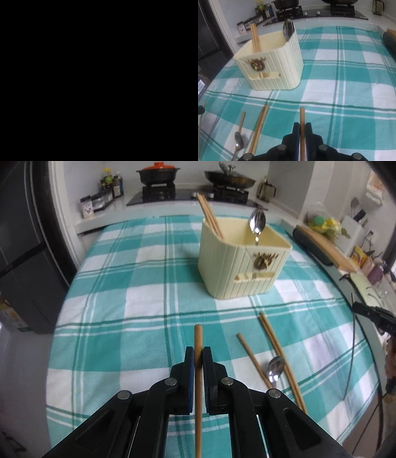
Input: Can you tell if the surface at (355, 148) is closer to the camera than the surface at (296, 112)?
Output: yes
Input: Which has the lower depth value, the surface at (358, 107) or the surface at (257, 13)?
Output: Going with the surface at (358, 107).
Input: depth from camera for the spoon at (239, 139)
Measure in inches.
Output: It's about 7.6 in away.
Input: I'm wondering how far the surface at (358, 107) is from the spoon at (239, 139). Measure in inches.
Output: About 10.8 in apart.
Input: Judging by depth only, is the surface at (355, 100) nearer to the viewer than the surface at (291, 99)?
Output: yes
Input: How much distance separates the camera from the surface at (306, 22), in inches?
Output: It's 23.0 in away.
